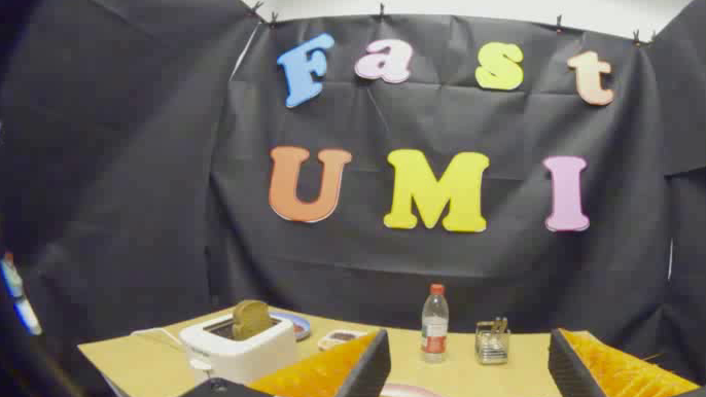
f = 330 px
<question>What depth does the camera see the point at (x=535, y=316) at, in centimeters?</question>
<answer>95.6cm</answer>
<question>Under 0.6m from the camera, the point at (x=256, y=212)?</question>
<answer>No</answer>
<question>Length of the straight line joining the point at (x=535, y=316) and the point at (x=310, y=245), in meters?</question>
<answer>0.846m</answer>
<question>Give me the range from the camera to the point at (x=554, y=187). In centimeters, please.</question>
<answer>97.7cm</answer>
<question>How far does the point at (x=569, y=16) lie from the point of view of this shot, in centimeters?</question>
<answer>104.8cm</answer>
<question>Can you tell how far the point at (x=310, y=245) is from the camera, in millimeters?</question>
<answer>1192mm</answer>
